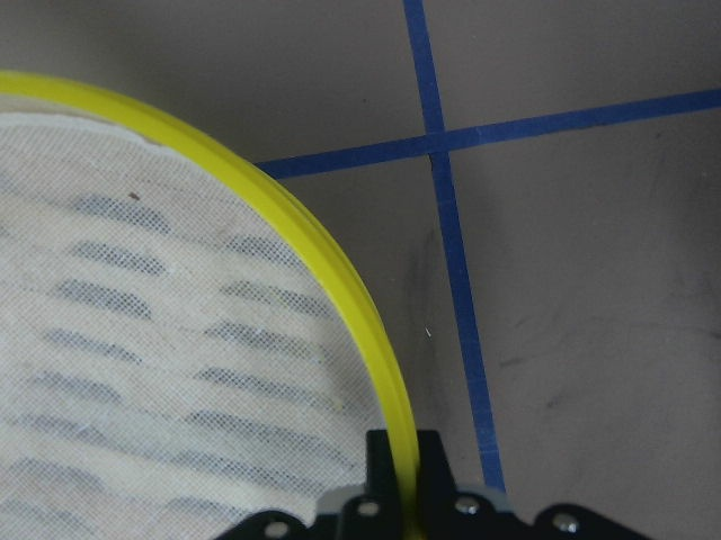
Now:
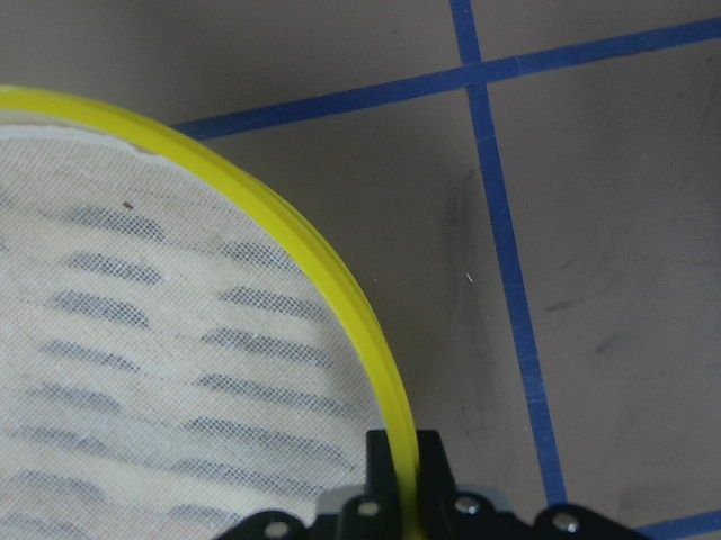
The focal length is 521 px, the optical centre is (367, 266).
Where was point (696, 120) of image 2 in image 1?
[645, 191]
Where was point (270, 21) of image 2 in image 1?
[249, 87]
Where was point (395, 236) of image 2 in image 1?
hidden
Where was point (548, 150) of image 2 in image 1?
[505, 214]
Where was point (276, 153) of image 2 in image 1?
hidden
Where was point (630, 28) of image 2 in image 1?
[584, 104]
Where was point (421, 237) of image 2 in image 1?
[384, 293]
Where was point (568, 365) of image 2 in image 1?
[519, 418]
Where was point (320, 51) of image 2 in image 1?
[294, 116]
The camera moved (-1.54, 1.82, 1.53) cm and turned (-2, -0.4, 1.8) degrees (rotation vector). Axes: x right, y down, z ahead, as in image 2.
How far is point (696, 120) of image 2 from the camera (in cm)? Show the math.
In image 1: (645, 191)
Lens distortion: small
With the camera's turn undone = (645, 191) rotated by (2, 0.4, -1.8) degrees = (649, 163)
Disparity in x = 649 − 696 = -47 px
Pixels from centre = 649 − 367 = 282 px
Depth = (focal length × move right − pixels from centre × move ahead) / disparity = (521 × (-1.54) − 282 × 1.53) / (-47) = (-802.34 − 431.46) / (-47) = -1233.8 / (-47) = 26.3 cm
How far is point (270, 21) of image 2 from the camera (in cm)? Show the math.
In image 1: (249, 87)
Lens distortion: small
With the camera's turn undone = (249, 87) rotated by (2, 0.4, -1.8) degrees = (245, 71)
Disparity in y = 71 − 21 = 50 px
Pixels from centre = 71 − 266 = -195 px
Depth = (focal length × move down − pixels from centre × move ahead) / disparity = (521 × 1.82 − (-195) × 1.53) / 50 = (948.22 − (-298.35)) / 50 = 1246.57 / 50 = 24.9 cm
